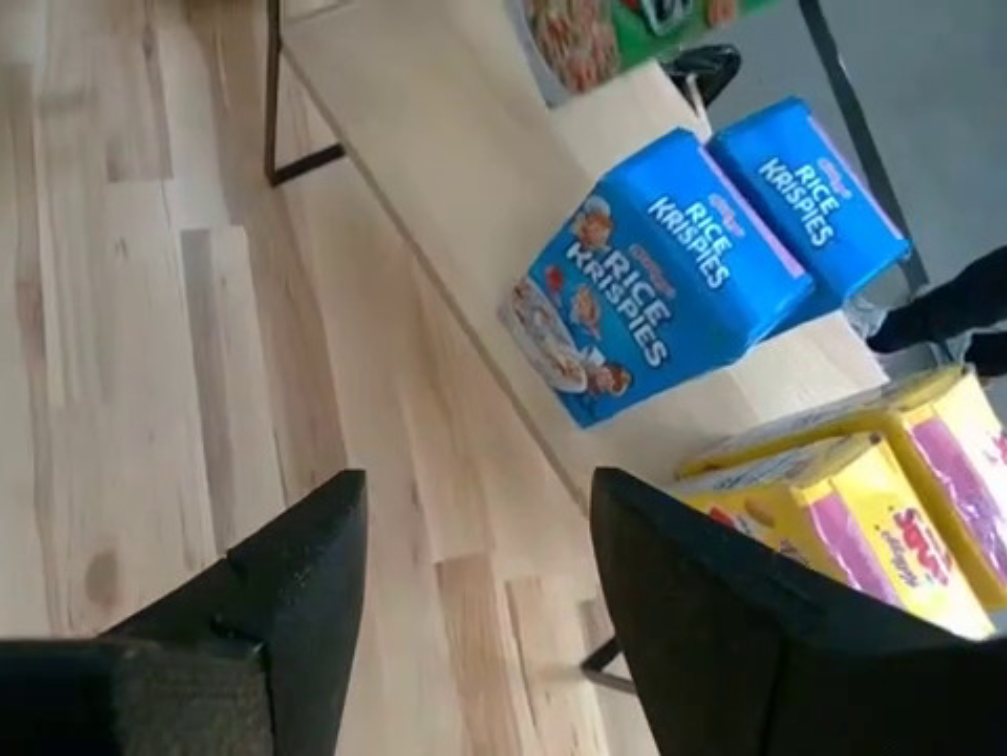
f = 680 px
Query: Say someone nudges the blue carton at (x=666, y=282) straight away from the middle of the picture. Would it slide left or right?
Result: right
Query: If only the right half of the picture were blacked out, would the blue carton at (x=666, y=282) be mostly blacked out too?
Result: yes
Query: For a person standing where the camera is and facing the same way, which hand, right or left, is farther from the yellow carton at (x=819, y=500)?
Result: left
